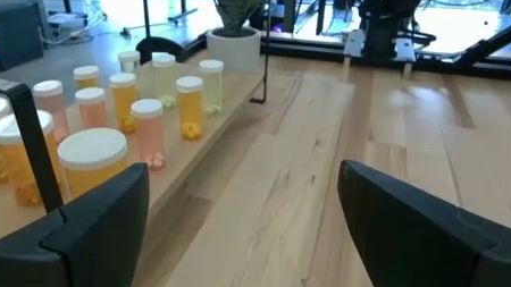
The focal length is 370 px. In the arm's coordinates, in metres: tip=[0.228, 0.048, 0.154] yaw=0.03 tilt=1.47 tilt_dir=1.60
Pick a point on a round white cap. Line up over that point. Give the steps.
Round white cap: pixel (3, 132)
Going straight down, the gripper lands: below the image
Error right in the image ~ -0.161 m
Error up in the image ~ 0.143 m
Image right, in the arm's axes = (cos(yaw), sin(yaw)) = (cos(0.03), sin(0.03)) = (1.000, 0.030)
Image up, in the arm's axes = (-sin(yaw), cos(yaw)) = (-0.030, 1.000)
Move = error right * image right + error up * image up = -0.161 * (1.000, 0.030) + 0.143 * (-0.030, 1.000) = (-0.165, 0.138) m
New position = tip + move = (0.228, 0.048) + (-0.165, 0.138) = (0.063, 0.186) m
Length of the move = sqrt((-0.165)**2 + 0.138**2) = 0.215 m
Lined up before the move (within 0.02 m)? 0.215 >= 0.02, so no
